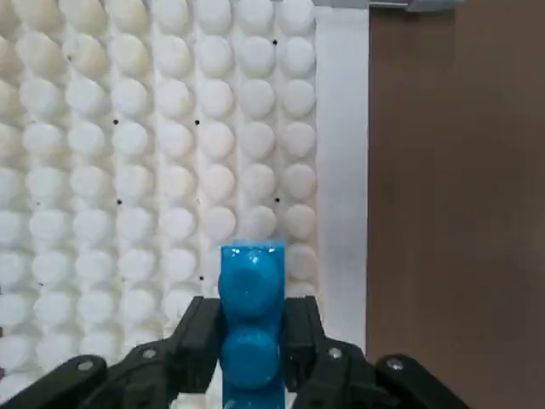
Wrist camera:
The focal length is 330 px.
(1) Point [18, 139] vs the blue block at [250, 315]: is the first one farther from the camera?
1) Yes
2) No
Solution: 1
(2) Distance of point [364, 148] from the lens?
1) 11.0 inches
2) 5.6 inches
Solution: 1
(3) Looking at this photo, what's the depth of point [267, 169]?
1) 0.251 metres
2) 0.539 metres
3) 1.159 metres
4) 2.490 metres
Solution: 1
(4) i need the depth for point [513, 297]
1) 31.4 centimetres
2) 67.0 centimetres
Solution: 1
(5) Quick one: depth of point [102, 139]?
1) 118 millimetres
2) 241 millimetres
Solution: 2
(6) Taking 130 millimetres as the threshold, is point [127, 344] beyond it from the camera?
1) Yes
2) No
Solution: 1
